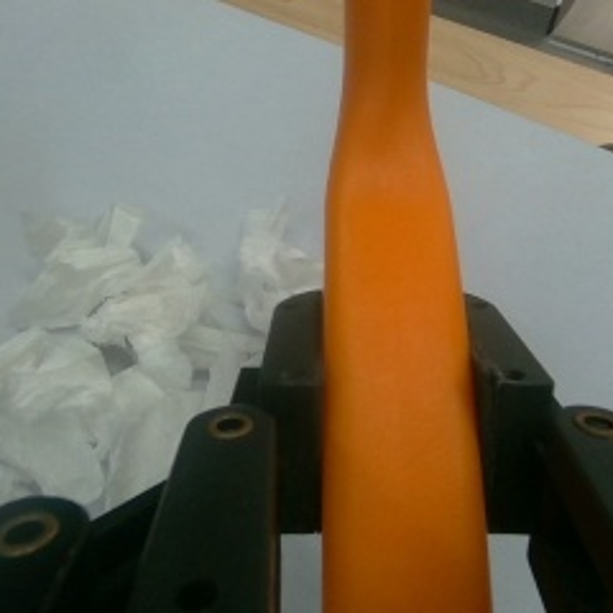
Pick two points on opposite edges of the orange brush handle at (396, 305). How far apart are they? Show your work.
Physical span ~ 2.2 cm
Edges: (326, 308), (464, 304)
Span in the image = sqrt((464 - 326)**2 + (308 - 304)**2) = 138 px
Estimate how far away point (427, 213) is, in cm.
10.0
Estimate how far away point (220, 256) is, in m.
0.235
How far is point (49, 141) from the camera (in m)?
0.275
